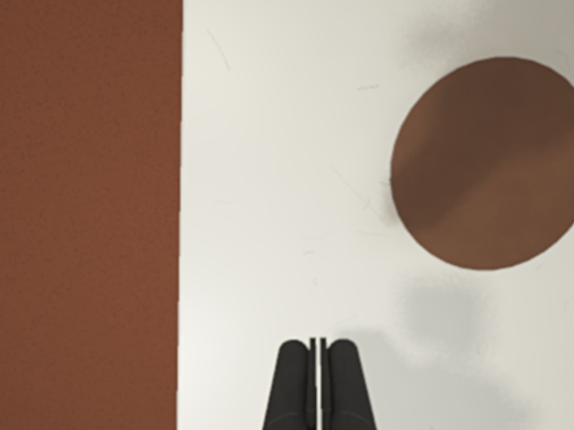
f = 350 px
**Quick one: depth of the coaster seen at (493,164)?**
163mm

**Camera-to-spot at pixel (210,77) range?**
171mm

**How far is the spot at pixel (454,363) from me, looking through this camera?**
178mm

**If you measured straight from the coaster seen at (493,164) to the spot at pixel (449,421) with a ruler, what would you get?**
144mm

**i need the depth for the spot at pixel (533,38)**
160mm

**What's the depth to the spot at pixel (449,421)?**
181mm

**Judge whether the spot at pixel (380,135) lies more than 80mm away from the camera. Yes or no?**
yes

